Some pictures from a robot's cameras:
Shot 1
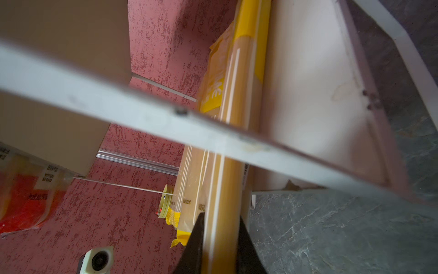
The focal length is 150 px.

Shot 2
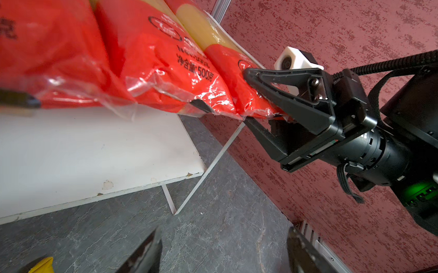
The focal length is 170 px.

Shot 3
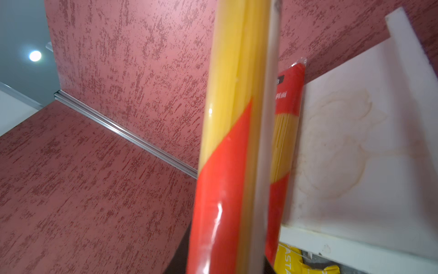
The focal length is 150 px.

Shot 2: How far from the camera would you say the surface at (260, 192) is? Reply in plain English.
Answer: The depth is 0.639 m.
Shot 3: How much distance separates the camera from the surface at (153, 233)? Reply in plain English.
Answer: It's 0.703 m away.
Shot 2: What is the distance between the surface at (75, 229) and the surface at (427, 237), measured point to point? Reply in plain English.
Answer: They're about 0.857 m apart.
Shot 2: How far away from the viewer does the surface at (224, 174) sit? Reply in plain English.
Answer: It's roughly 0.604 m from the lens.
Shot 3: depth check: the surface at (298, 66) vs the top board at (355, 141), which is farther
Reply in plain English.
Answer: The surface at (298, 66) is deeper.
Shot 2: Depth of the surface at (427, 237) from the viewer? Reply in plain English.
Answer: Maybe 0.467 m.
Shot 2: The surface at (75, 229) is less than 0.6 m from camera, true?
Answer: Yes
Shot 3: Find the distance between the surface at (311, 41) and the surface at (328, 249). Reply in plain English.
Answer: Somewhere around 0.418 m.
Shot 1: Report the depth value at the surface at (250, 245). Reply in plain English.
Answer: That's 0.070 m.
